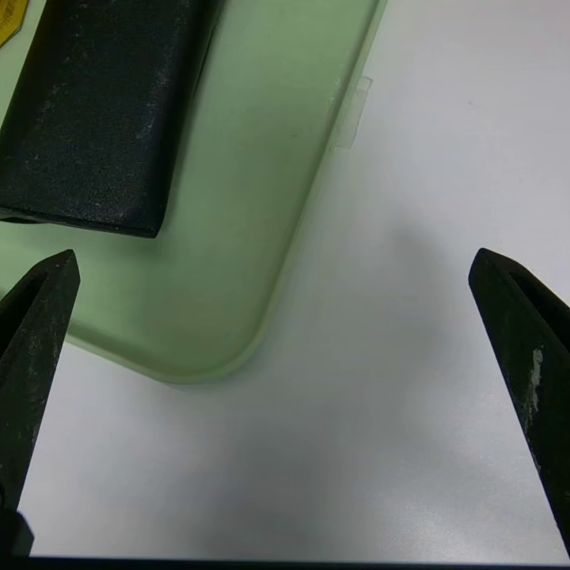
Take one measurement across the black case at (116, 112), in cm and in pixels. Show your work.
Physical size ≈ 6.6 cm
Edges: (16, 86), (181, 129)
Apparent size = sqrt((181 - 16)^2 + (129 - 86)^2) = 171 px
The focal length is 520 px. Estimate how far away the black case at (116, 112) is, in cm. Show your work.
Distance from the camera = focal length * physical size / apparent size = 520 * 6.6 / 171 = 20.1 cm
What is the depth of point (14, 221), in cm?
21.5
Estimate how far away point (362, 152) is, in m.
0.202
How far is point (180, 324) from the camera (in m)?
0.206
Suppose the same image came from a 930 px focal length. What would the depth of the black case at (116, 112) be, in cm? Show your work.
Distance from the camera = focal length * physical size / apparent size = 930 * 6.6 / 171 = 35.9 cm
